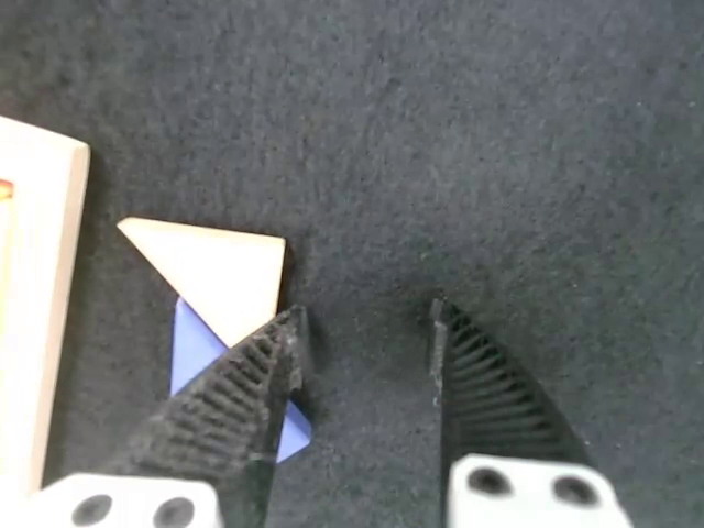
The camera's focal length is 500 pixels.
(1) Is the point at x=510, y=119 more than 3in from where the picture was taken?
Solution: yes
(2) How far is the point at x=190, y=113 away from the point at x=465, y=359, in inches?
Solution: 3.0
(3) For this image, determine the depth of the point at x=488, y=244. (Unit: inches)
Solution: 4.7
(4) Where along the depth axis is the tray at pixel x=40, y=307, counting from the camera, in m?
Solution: 0.114
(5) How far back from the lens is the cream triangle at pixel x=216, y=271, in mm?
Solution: 111
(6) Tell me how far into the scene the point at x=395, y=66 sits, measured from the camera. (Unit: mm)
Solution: 105
